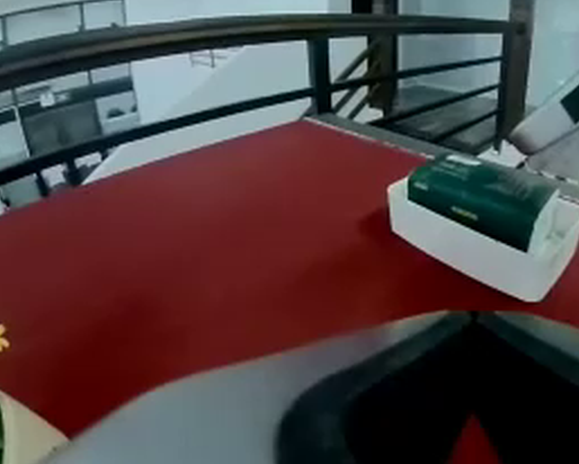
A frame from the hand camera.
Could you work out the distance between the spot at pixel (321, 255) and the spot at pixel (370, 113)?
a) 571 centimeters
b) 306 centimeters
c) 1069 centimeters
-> b
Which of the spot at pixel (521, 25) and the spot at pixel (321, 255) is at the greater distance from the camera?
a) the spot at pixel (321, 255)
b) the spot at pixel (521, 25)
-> b
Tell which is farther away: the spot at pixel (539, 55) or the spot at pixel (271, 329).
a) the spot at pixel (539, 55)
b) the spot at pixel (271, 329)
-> a
